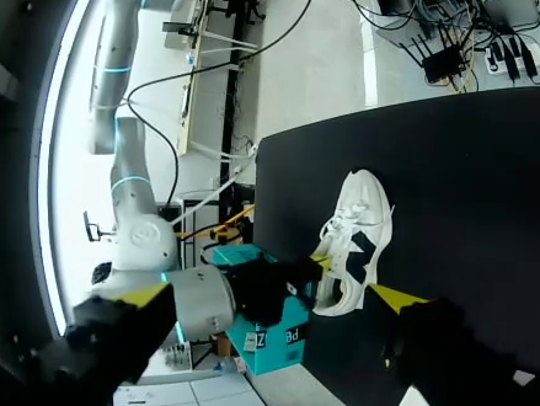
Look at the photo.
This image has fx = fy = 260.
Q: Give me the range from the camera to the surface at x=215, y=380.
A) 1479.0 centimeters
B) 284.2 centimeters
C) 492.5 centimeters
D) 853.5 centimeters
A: B
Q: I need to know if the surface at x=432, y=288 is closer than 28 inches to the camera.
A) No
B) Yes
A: B
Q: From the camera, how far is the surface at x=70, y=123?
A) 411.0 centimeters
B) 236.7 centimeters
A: B
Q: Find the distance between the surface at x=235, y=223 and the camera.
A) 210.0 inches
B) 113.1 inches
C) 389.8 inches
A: B
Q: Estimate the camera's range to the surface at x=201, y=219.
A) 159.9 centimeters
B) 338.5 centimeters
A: B
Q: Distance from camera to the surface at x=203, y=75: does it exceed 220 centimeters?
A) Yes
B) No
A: A
